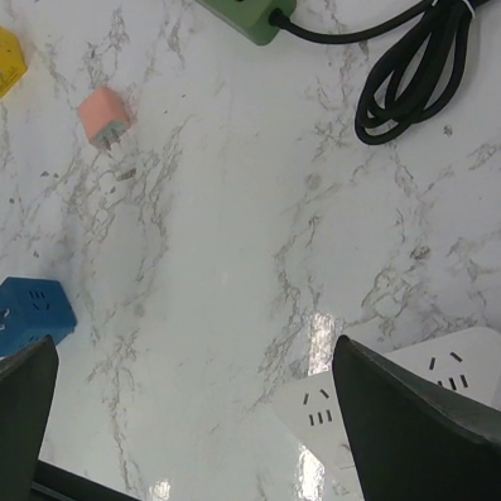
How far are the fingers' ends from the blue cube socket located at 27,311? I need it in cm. 35.5cm
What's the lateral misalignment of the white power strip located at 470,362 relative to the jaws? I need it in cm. right: 15.6cm
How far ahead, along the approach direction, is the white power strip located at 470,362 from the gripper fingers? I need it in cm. 6.4cm
